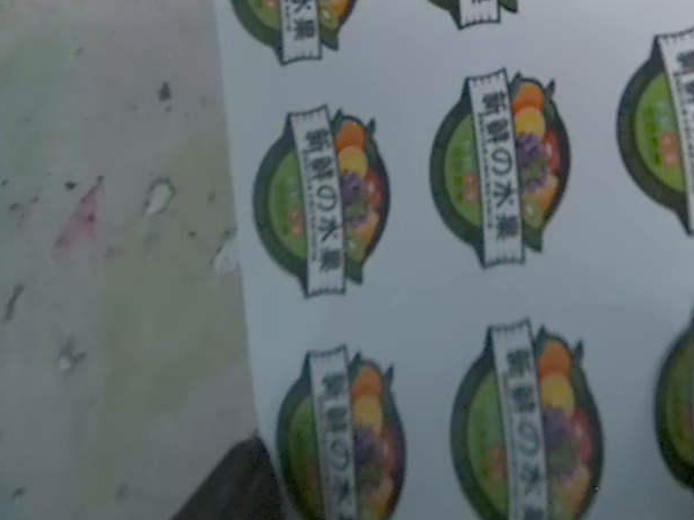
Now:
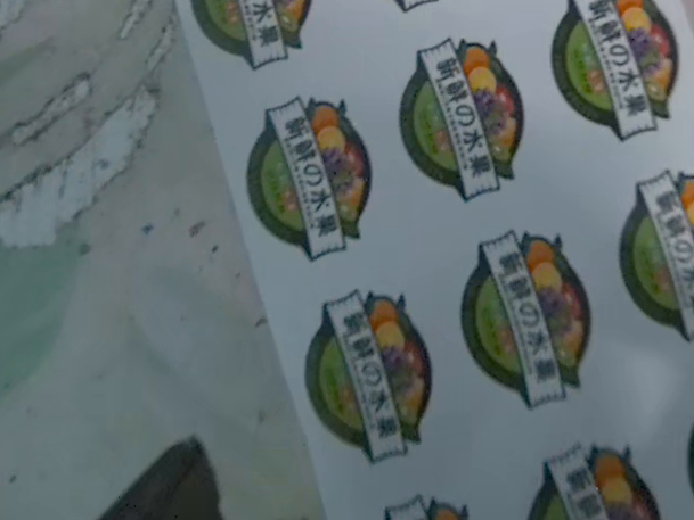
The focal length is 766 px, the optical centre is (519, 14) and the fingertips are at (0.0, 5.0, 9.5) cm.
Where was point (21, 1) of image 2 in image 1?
out of view
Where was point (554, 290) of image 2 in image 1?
[372, 432]
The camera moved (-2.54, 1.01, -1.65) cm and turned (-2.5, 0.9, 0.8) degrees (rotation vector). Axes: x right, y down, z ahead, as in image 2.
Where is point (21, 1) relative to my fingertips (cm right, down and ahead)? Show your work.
In image 1: out of view, so can't triangulate
Depth by eye ≈ 11.9 cm
Right of the camera = (x − centre x) × depth ÷ focal length = (21 − 519) × 11.9 ÷ 766 = -7.7 cm
Down from the camera = (y − centre y) × depth ÷ focal length = (1 − 14) × 11.9 ÷ 766 = -0.2 cm
From the fingertips = (right, down, depth) − fingertips = (-7.7, -0.2, 11.9) − (0.0, 5.0, 9.5) = (-7.7, -5.2, 2.4) cm
Between the fingers? no
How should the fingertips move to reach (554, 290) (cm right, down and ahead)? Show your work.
In image 1: (372, 432)
Lens distortion: small
With the camera's turn undone = (372, 432) rotated by (2.5, -0.9, -0.8) degrees = (368, 393)
Parallax in x = 368 − 554 = -186 px
Pixels from centre = 368 − 519 = -151 px
Depth = (focal length × move right − pixels from centre × move ahead) ÷ parallax = (766 × (-2.54) − (-151) × (-1.65)) ÷ (-186) = (-1945.64 − 249.15) ÷ (-186) = -2194.79 ÷ (-186) = 11.8 cm
Right of the camera ≈ 0.5 cm
Down from the camera ≈ 4.0 cm
From the fingertips = (right, down, depth) − fingertips = (0.5, 4.0, 11.8) − (0.0, 5.0, 9.5) = (0.5, -1.0, 2.3) cm
Between the fingers? no
